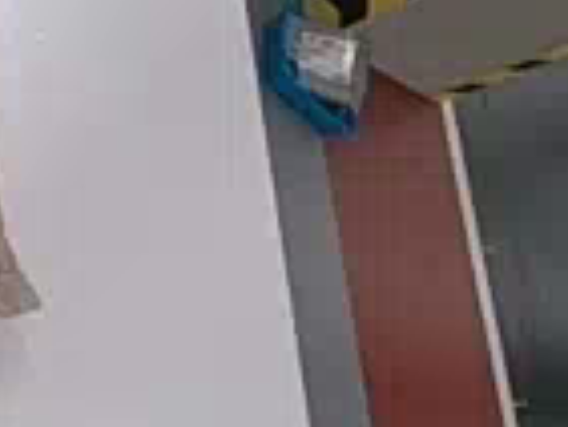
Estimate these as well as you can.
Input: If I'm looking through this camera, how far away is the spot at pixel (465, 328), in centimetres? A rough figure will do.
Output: Estimated at 281 cm.
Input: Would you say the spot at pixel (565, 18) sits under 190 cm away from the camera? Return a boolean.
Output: False
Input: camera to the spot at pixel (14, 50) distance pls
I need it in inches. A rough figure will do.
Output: Approximately 12 in.
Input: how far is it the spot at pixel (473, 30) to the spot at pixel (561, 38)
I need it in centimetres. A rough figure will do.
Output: The distance is about 30 cm.
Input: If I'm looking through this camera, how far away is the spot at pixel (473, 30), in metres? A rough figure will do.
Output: Close to 2.58 m.
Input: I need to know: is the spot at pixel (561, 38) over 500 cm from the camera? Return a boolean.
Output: False
